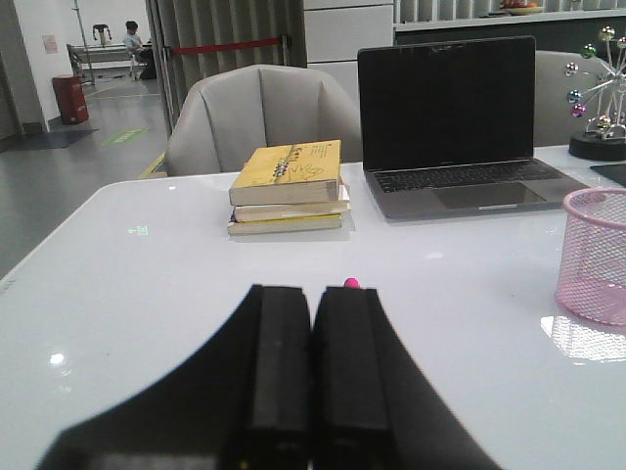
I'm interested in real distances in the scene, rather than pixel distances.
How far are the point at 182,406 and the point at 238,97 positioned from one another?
1.146m

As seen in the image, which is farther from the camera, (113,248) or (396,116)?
(396,116)

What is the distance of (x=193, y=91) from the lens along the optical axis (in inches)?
45.76

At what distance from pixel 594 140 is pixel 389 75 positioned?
380 millimetres

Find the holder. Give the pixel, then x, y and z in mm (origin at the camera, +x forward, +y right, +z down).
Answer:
(597,257), at (396, 232, 36)

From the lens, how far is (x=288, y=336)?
0.094 meters

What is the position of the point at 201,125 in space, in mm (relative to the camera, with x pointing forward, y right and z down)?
(1121, -261, -204)

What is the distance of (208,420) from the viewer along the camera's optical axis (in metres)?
0.067

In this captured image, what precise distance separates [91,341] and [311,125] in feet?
2.718

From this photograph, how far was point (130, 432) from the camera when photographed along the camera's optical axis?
0.063m

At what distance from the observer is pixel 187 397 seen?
72mm

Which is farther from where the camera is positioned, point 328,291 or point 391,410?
point 328,291

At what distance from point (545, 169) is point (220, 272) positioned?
1.810ft

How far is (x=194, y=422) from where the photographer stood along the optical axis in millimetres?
66

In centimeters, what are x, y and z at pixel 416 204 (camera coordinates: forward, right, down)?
(68.4, 14.6, -1.3)

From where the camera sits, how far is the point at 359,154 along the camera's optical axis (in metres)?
1.116

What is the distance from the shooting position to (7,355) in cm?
43.3

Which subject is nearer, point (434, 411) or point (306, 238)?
point (434, 411)
